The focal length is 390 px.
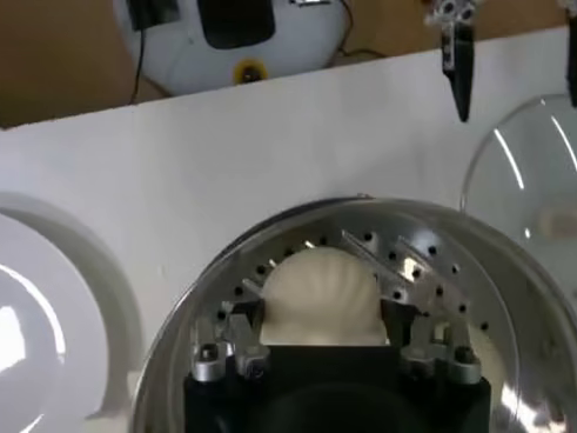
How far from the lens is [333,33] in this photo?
96.8 cm

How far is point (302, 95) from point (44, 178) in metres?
0.29

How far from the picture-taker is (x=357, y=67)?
0.44 meters

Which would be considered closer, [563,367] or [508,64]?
[563,367]

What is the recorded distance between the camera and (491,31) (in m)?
1.16

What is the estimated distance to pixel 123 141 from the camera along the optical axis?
426 mm

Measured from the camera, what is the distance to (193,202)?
43.2cm

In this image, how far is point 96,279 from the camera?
1.402ft

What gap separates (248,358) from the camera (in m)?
0.14

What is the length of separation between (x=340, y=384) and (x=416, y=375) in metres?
0.03

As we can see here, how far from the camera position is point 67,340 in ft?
1.36

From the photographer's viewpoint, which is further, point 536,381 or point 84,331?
point 84,331

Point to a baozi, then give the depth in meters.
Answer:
(322, 294), 0.227 meters

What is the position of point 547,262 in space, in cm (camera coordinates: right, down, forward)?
(32.0, 5.7, 45.9)

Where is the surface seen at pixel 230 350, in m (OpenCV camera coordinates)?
(-0.023, 0.054, 0.157)

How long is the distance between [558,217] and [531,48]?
209 mm

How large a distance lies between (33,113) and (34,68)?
126 millimetres

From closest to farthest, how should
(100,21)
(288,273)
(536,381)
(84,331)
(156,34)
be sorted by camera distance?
(288,273)
(536,381)
(84,331)
(156,34)
(100,21)
